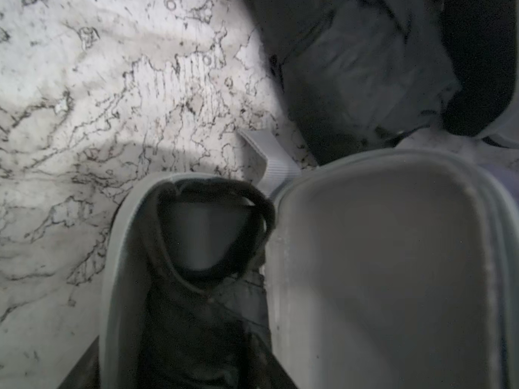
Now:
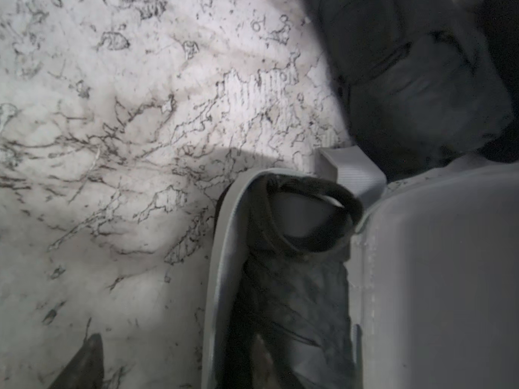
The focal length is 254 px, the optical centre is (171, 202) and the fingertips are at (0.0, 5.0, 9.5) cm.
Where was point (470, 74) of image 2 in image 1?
[402, 42]
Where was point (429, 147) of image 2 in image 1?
[363, 130]
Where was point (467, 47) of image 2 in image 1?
[399, 11]
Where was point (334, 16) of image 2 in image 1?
out of view
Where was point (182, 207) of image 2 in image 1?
[86, 220]
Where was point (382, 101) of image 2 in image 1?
[310, 81]
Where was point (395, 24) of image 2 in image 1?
out of view
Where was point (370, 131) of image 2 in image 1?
[302, 116]
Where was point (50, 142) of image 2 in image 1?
out of view
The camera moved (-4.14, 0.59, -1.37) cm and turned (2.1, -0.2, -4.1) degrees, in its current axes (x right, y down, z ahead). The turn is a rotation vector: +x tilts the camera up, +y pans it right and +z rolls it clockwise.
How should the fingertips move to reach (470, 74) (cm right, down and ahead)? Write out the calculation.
Same point in image 1: (402, 42)
Lens distortion: small
Corrected for the turn = (402, 42) rotated by (-2.1, 0.2, 4.1) degrees = (409, 71)
Disparity in x = 409 - 470 = -61 px
Pixels from centre = 409 - 171 = 238 px
Depth = (focal length × move right - pixels from centre × move ahead) / disparity = (254 × (-4.14) - 238 × (-1.37)) / (-61) = (-1051.56 - (-326.06)) / (-61) = -725.5 / (-61) = 11.9 cm
Right of the camera ≈ 14.1 cm
Down from the camera ≈ -5.7 cm
Offset = (right, down, depth) - fingertips = (14.1, -5.7, 11.9) - (0.0, 5.0, 9.5) = (14.1, -10.7, 2.4) cm
Between the fingers? no
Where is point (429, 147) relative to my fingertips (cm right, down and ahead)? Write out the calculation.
Same point in image 1: (363, 130)
Lens distortion: small
Corrected for the turn = (363, 130) rotated by (-2.1, 0.2, 4.1) degrees = (367, 154)
Disparity in x = 367 - 429 = -62 px
Pixels from centre = 367 - 171 = 196 px
Depth = (focal length × move right - pixels from centre × move ahead) / disparity = (254 × (-4.14) - 196 × (-1.37)) / (-62) = (-1051.56 - (-268.52)) / (-62) = -783.04 / (-62) = 12.6 cm
Right of the camera ≈ 12.9 cm
Down from the camera ≈ -2.6 cm
Offset = (right, down, depth) - fingertips = (12.9, -2.6, 12.6) - (0.0, 5.0, 9.5) = (12.9, -7.6, 3.1) cm
Between the fingers? no
